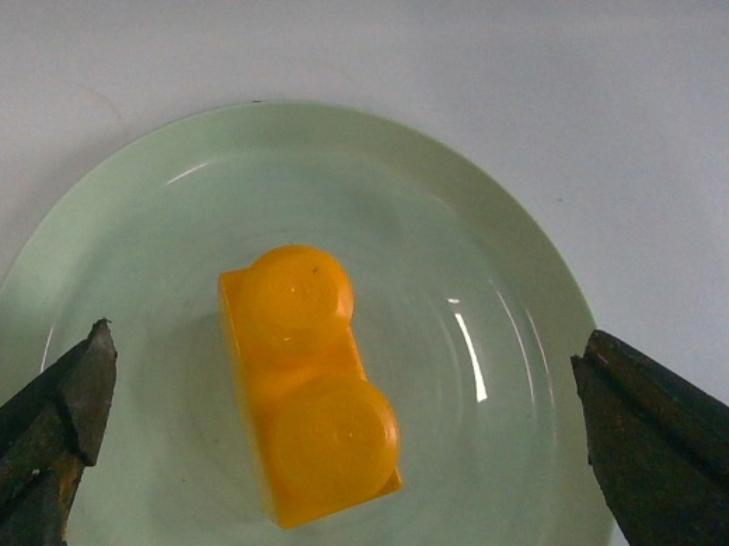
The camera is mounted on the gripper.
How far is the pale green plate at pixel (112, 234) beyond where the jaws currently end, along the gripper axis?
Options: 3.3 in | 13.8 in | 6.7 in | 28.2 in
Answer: 3.3 in
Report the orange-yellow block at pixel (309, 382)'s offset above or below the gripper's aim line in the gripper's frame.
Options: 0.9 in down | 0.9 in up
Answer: 0.9 in down
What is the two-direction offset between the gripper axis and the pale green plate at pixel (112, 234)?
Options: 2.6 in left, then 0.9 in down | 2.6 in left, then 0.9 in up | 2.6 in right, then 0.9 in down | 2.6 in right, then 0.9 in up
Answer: 2.6 in left, then 0.9 in down
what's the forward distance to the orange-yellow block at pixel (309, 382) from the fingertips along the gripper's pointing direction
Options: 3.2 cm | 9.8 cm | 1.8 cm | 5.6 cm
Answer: 1.8 cm
